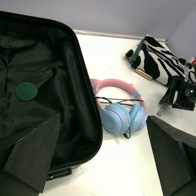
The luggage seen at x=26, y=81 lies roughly 357 mm from the fingertips.
